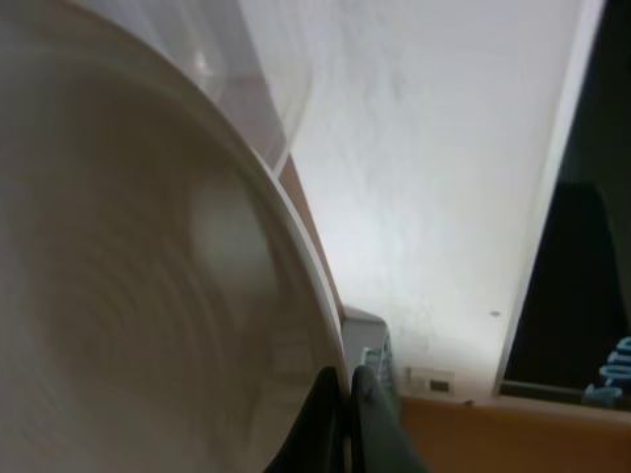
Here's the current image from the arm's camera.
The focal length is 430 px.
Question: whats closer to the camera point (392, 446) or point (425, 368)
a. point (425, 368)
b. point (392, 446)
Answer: b

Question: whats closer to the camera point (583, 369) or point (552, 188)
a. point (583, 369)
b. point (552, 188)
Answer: b

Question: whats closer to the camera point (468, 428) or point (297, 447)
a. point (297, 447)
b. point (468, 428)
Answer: a

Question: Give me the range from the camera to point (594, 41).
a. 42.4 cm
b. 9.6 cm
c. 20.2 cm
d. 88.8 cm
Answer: a

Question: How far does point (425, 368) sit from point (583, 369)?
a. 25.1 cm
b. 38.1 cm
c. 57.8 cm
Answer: b

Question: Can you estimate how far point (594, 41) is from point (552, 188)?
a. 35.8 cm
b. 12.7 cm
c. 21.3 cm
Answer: c

